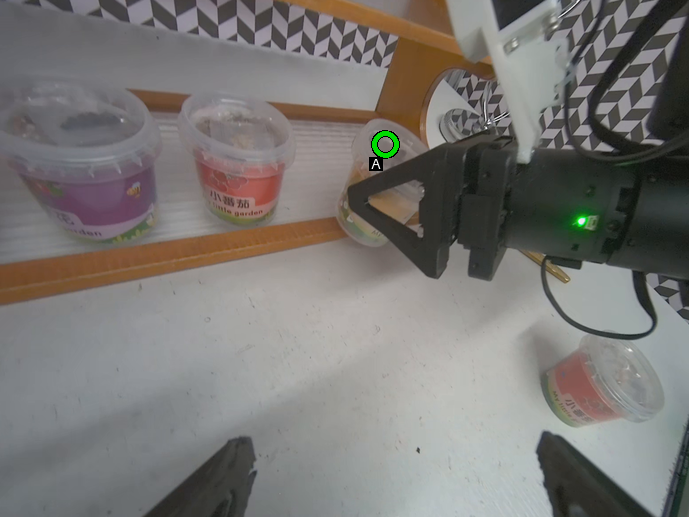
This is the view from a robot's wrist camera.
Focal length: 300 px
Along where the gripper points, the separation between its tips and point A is 179 mm.
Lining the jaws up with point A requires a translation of 4 mm right and 69 mm up.
